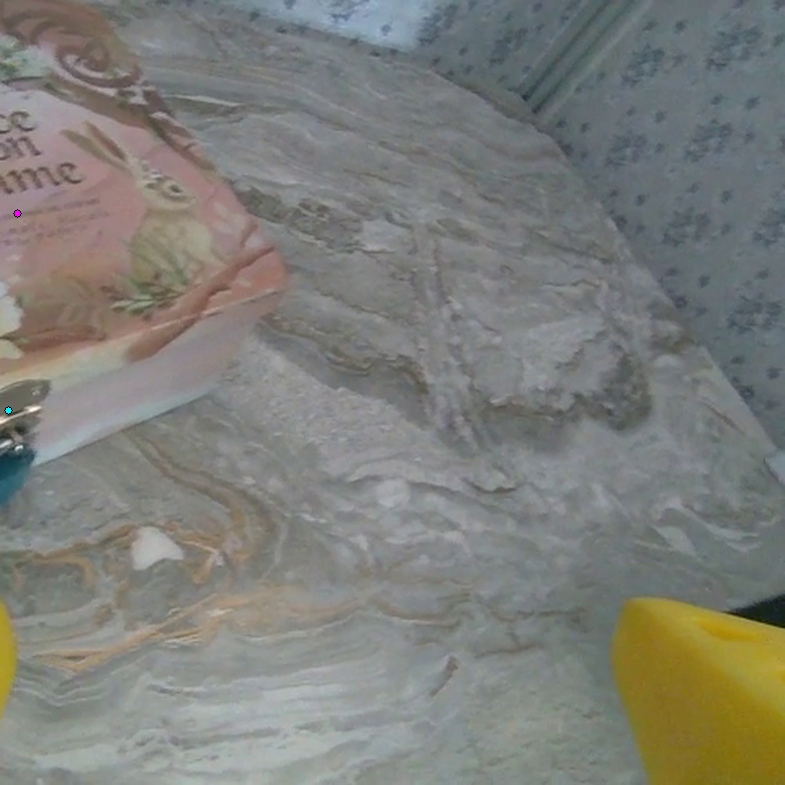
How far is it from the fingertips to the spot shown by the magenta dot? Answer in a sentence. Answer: The gap from the gripper tips to the spot shown by the magenta dot is around 18.5 cm.
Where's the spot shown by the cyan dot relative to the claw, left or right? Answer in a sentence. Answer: The spot shown by the cyan dot is positioned to the gripper's left.
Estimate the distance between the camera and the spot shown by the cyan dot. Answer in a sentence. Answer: Looking through the camera, the spot shown by the cyan dot is about 19.5 cm away.
